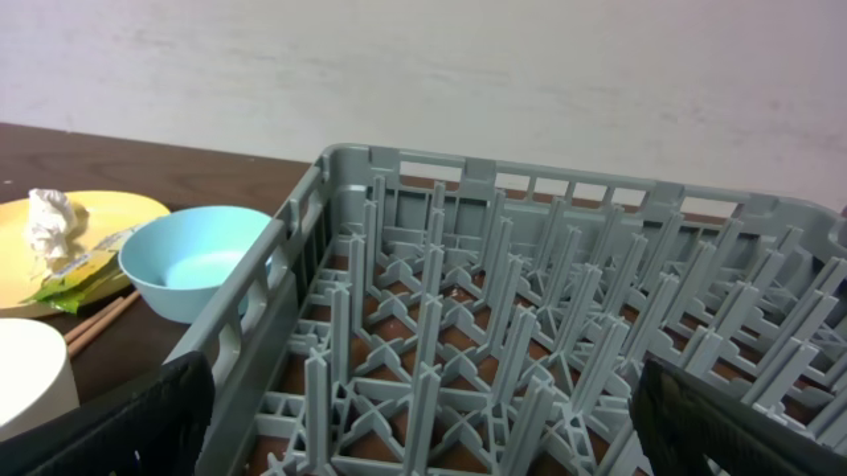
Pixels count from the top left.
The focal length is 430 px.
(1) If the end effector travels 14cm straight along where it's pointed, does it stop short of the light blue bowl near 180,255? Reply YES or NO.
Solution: YES
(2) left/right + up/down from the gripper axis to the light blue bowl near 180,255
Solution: Go 20.7cm to the left and 9.7cm down.
